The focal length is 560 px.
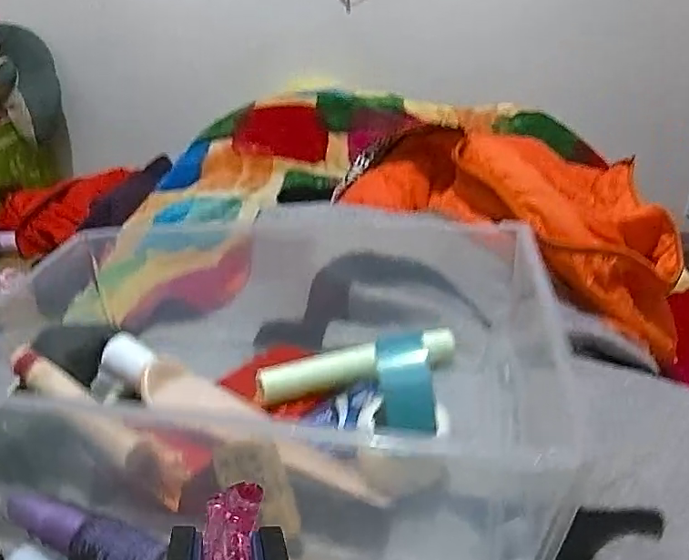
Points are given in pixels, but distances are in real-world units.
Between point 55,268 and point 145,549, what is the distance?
190 mm

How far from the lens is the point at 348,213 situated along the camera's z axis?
1.559 ft

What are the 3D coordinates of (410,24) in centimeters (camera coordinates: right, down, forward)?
(23.3, -78.6, 159.7)

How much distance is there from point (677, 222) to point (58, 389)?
206.2 cm

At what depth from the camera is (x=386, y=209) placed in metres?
0.498

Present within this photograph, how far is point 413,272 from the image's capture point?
29.3 centimetres

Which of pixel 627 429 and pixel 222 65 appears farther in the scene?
pixel 222 65

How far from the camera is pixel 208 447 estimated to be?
16.1cm

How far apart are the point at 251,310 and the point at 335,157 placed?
589 millimetres

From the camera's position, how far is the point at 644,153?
167.4cm

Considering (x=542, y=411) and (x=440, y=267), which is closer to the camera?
(x=542, y=411)

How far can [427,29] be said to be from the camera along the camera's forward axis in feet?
5.250

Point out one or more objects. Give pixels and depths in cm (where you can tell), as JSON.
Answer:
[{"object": "pink clip", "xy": [231, 536], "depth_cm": 11.3}, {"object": "clear bin", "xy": [539, 313]}]

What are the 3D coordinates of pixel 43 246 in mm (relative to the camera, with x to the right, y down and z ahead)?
(-660, -99, 1132)

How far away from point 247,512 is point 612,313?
0.415 meters

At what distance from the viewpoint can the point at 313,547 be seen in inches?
6.99

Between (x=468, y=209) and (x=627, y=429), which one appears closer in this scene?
(x=627, y=429)

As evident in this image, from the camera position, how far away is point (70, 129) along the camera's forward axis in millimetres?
1838
